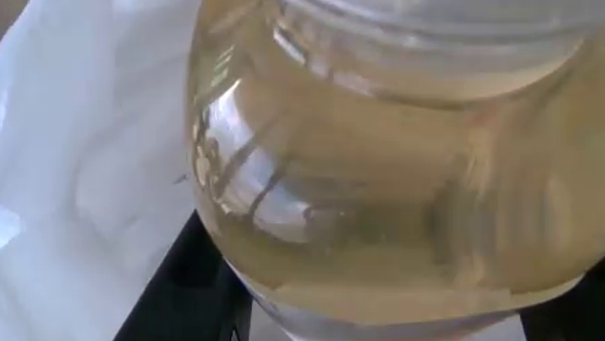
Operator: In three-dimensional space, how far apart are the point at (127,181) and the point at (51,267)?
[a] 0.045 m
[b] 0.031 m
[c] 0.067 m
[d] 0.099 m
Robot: [c] 0.067 m
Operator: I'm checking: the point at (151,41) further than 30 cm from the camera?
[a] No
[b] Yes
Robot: [a] No
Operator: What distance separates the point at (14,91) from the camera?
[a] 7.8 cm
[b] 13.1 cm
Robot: [b] 13.1 cm
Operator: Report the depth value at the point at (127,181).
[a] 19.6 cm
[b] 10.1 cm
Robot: [a] 19.6 cm
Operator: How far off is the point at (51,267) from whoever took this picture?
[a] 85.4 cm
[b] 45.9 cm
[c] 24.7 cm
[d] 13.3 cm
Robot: [d] 13.3 cm
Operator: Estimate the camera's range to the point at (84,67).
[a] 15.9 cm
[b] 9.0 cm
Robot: [a] 15.9 cm
